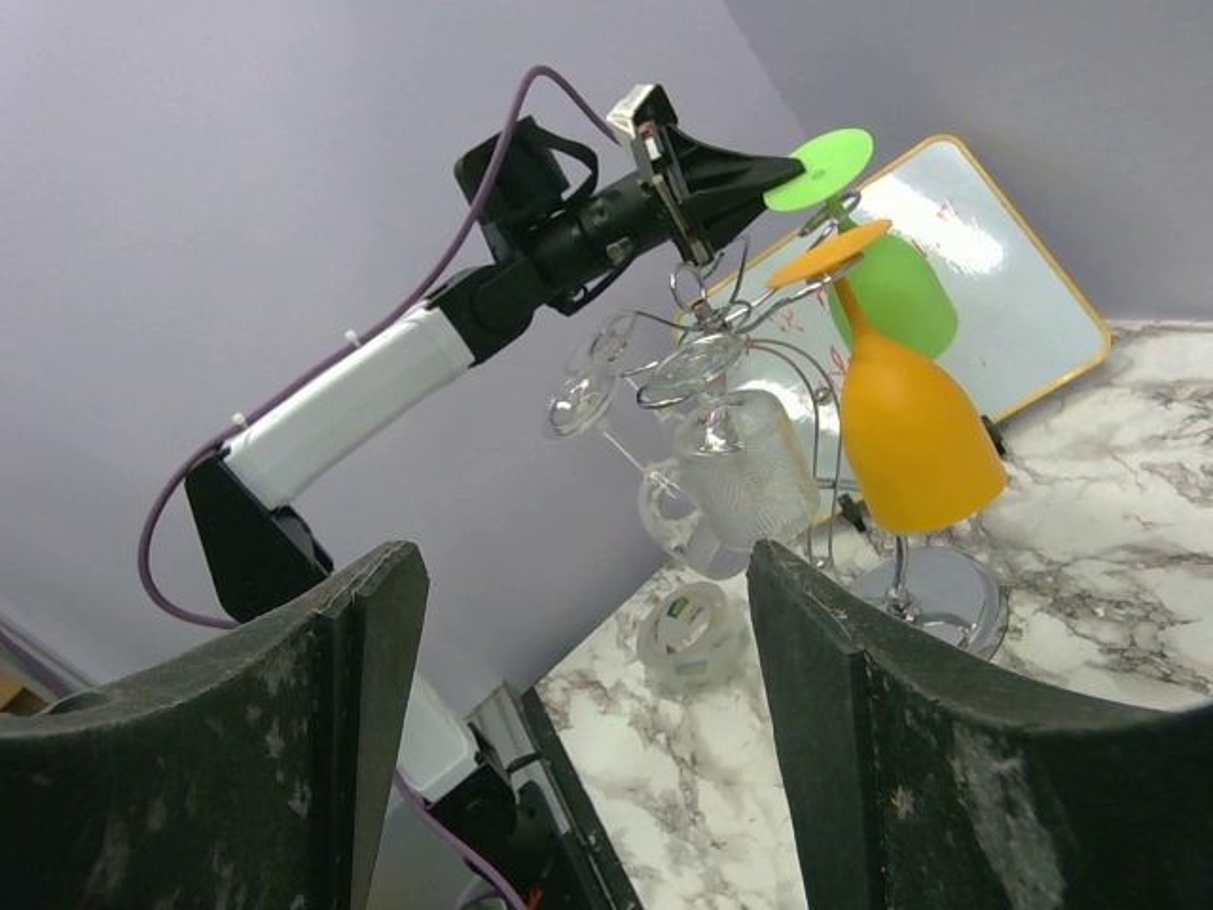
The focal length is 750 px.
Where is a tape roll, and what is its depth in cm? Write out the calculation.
Position in the image: (692, 636)
Endpoints: (652, 676), (730, 605)
Size in the image = sqrt((730 - 652)**2 + (676 - 605)**2) = 105 px
True size ~ 10.5 cm
Distance from the camera = focal length * true size / size in the image = 750 * 10.5 / 105 = 75.0 cm
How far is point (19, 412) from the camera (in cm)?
71.5
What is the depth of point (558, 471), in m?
0.92
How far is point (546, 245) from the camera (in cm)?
54.0
